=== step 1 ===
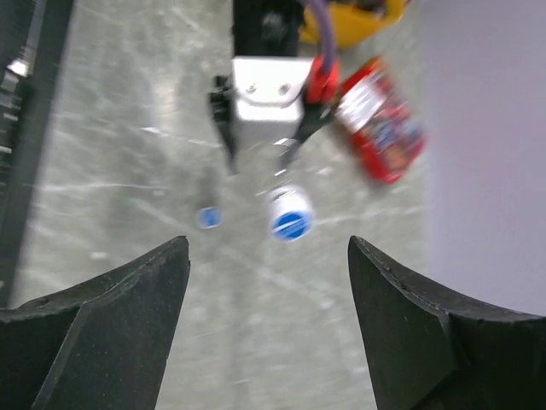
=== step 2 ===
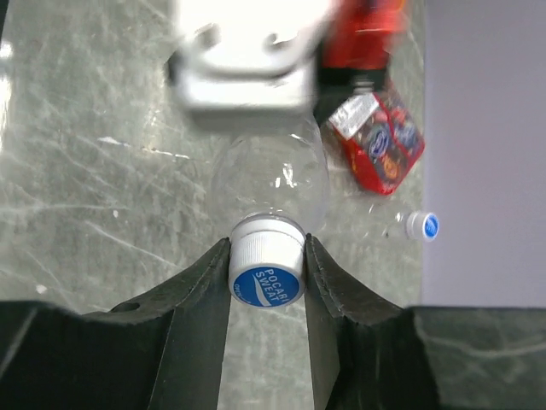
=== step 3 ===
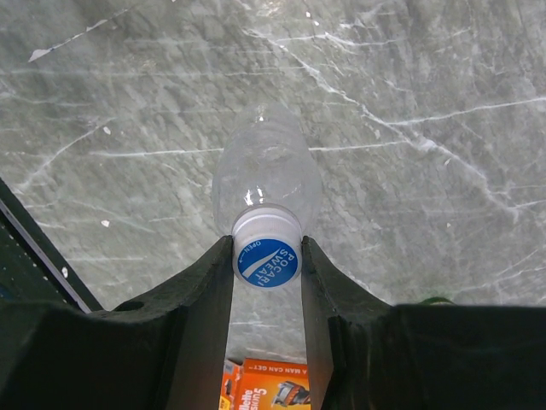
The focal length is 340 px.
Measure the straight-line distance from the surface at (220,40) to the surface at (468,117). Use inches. 10.1 inches
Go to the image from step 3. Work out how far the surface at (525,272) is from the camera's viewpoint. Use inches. 16.3 inches
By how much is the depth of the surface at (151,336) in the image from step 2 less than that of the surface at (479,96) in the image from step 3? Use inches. 10.8 inches
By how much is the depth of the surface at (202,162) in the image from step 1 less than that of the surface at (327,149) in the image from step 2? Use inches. 3.4 inches
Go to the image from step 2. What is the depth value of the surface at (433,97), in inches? 28.7 inches
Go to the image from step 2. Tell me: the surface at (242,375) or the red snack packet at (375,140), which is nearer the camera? the surface at (242,375)
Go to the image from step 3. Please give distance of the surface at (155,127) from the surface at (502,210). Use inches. 15.5 inches
